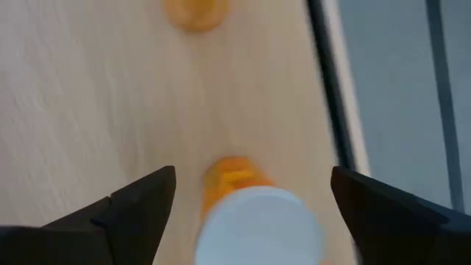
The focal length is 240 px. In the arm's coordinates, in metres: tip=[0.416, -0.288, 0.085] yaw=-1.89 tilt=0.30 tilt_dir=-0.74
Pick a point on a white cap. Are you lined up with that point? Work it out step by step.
White cap: pixel (260, 231)
Spot straight below the gripper: (256, 174)
Gap right in the picture ≈ -0.005 m
Gap up in the picture ≈ -0.013 m
Picture right, in the arm's axes = (cos(yaw), sin(yaw)) = (cos(-1.89), sin(-1.89)) = (-0.314, -0.949)
Picture up, in the arm's axes = (-sin(yaw), cos(yaw)) = (0.949, -0.314)
Move = gap right × picture right + gap up × picture up = -0.005 × (-0.314, -0.949) + (-0.013) × (0.949, -0.314) = (-0.011, 0.009) m
New position = tip + move = (0.416, -0.288) + (-0.011, 0.009) = (0.405, -0.279) m
Distance to move = √((-0.011)² + 0.009²) = 0.014 m
Lined up (within 0.02 m)? 0.014 < 0.02, so yes
